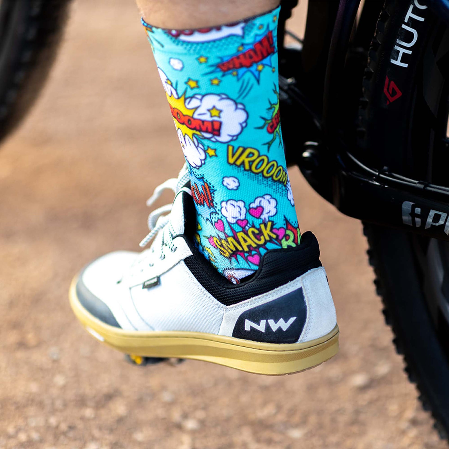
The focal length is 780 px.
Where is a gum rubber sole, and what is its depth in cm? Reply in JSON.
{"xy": [210, 346], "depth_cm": 84.8}
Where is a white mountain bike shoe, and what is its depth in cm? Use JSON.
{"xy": [208, 300], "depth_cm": 81.7}
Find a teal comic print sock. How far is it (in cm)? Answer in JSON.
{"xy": [230, 138], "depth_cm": 74.5}
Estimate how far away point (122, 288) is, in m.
0.914
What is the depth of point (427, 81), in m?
0.798
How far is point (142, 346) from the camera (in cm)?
90.1
